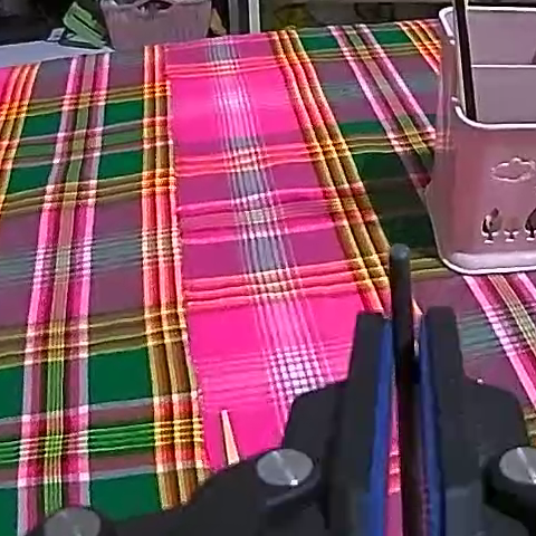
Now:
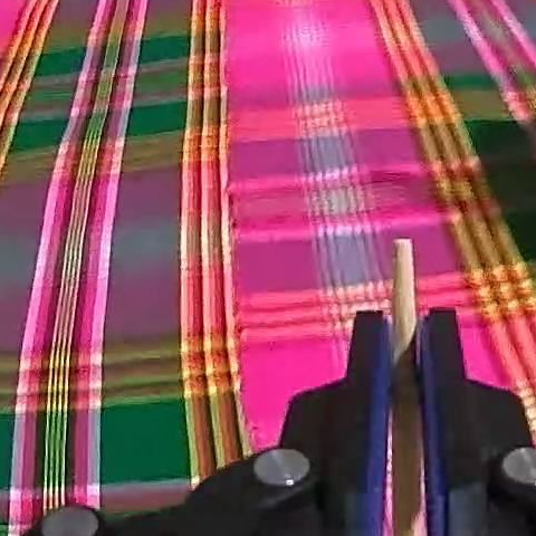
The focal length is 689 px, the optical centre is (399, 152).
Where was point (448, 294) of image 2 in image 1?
[336, 274]
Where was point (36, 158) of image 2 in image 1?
[29, 194]
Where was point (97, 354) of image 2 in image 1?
[84, 325]
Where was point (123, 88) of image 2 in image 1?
[93, 142]
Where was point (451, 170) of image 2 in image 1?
[343, 190]
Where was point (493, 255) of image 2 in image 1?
[371, 246]
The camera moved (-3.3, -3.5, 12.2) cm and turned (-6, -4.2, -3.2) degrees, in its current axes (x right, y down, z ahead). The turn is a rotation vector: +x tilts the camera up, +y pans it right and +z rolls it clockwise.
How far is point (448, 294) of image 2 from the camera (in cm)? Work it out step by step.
Same point in image 1: (336, 274)
Lens distortion: small
Corrected for the turn = (336, 274) rotated by (6, 4.2, 3.2) degrees = (383, 198)
Shift in y = 198 - 294 = -96 px
Pixels from centre = 198 - 152 = 46 px
Depth = (focal length * move down - pixels from centre * move ahead) / shift = (689 * (-3.5) - 46 * 12.2) / (-96) = (-2411.5 - 561.2) / (-96) = -2972.7 / (-96) = 31.0 cm
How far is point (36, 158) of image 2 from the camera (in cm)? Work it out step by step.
Same point in image 1: (29, 194)
Lens distortion: too large to triangulate
Depth by eye ≈ 35.6 cm
